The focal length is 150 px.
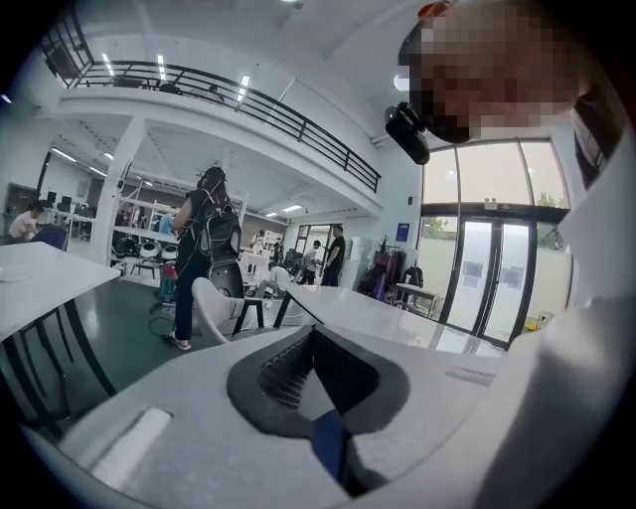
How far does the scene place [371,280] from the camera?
3256 millimetres

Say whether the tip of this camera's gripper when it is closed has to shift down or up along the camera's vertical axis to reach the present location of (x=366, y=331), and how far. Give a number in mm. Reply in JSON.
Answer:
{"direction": "down", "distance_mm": 261}

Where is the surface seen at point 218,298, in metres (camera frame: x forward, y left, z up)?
(0.642, 0.481, -0.227)

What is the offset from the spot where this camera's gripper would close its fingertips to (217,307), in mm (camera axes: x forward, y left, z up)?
(497, 474, -206)

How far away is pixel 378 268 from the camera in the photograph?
10.437 ft

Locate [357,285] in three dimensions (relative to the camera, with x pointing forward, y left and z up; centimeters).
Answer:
(368.1, -105.4, -84.4)

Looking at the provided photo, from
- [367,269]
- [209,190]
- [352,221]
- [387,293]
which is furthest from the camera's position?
[352,221]

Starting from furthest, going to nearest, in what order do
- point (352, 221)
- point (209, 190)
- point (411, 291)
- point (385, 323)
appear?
point (352, 221), point (411, 291), point (209, 190), point (385, 323)

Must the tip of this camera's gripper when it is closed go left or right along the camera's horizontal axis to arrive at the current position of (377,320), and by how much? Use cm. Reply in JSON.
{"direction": "right", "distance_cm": 29.7}

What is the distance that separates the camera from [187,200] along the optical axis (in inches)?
31.60

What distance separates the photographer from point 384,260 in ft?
10.318

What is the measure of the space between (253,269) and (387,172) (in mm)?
5197

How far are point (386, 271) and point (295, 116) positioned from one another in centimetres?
381.7

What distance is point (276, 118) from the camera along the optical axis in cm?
220.3

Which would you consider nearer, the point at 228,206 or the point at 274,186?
the point at 228,206

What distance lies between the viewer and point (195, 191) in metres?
0.844

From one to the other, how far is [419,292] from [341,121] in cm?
439.1

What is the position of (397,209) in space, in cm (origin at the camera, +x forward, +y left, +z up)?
(352.2, -210.6, 113.4)

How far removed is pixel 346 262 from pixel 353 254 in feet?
0.964

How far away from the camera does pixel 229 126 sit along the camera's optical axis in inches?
65.70

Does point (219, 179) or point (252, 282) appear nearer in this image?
point (219, 179)

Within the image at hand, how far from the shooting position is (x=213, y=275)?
962mm

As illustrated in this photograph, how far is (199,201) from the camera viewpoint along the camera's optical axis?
2.755ft

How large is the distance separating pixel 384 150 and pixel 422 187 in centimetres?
191.1

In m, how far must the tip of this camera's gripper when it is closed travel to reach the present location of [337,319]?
0.563

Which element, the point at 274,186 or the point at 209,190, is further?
the point at 274,186

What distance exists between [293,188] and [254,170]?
1150mm
